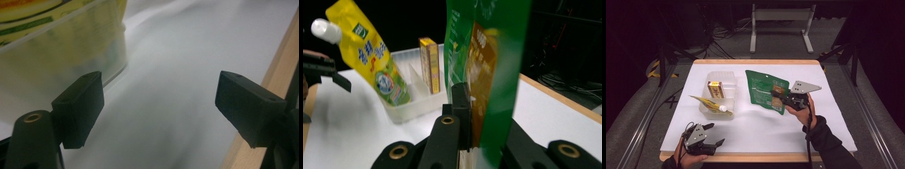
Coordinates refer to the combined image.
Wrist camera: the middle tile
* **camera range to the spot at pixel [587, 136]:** 29.0 cm
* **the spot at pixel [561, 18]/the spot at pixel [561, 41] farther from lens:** the spot at pixel [561, 41]
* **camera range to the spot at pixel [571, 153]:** 5.4 cm
